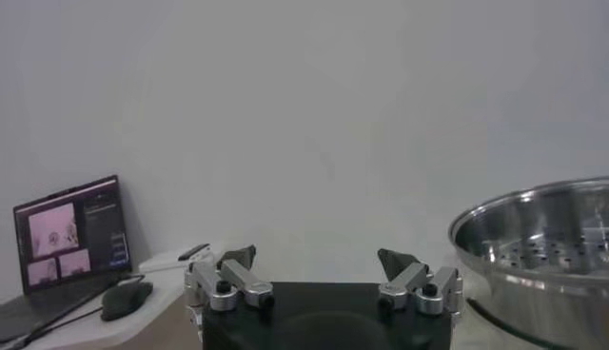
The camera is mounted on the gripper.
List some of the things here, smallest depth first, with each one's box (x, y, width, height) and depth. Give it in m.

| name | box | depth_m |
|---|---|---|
| stainless steel steamer pot | [449, 177, 160, 172] | 0.420 |
| black computer mouse | [101, 282, 52, 39] | 0.499 |
| black laptop | [0, 176, 131, 166] | 0.814 |

